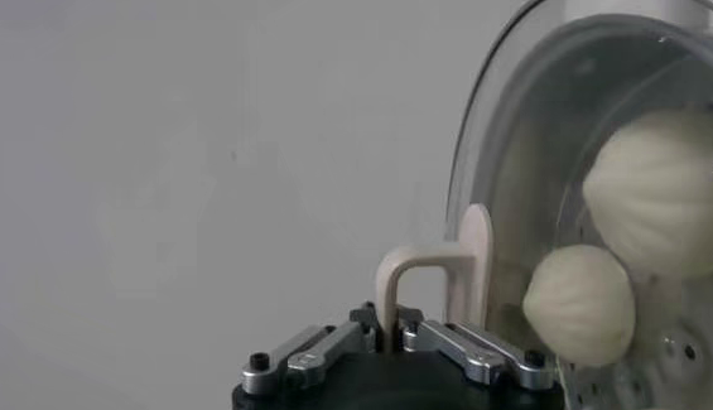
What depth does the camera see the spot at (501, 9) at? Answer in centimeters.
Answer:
The spot at (501, 9) has a depth from the camera of 48.9 centimeters.
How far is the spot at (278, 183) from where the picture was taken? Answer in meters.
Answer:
From the viewpoint of this photo, the spot at (278, 183) is 0.510 meters away.
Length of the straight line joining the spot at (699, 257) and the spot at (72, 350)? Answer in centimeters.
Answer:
The spot at (699, 257) and the spot at (72, 350) are 64.2 centimeters apart.
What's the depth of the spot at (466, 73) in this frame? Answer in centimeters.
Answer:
The distance from the camera to the spot at (466, 73) is 49.3 centimeters.
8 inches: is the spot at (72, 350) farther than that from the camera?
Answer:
yes
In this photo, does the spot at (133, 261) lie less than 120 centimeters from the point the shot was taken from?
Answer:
yes
